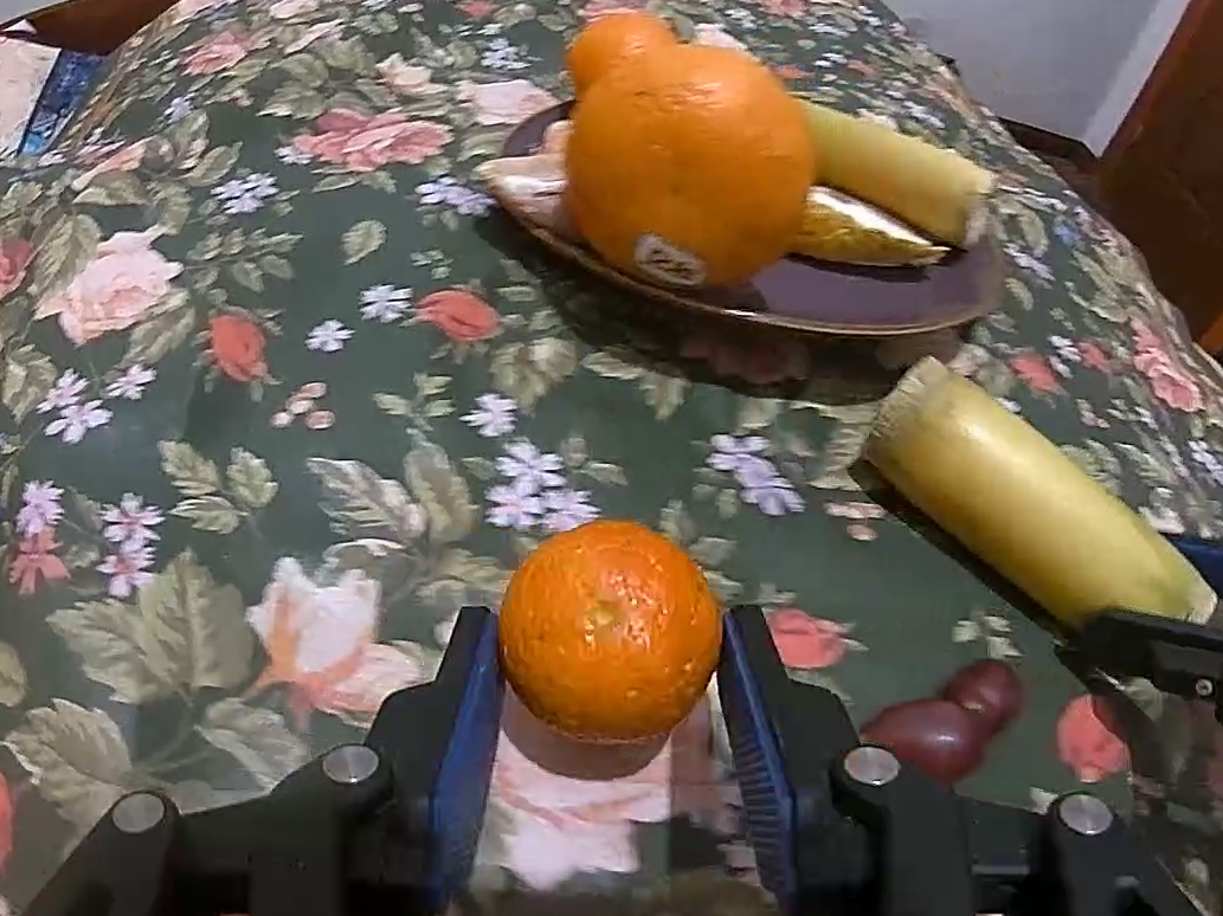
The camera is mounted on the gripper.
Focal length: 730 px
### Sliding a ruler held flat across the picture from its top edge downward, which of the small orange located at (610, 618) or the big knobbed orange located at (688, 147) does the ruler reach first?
the big knobbed orange

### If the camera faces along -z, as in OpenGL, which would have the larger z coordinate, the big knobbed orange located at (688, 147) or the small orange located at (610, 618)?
the small orange

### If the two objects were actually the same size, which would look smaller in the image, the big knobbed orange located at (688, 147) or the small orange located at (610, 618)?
the big knobbed orange

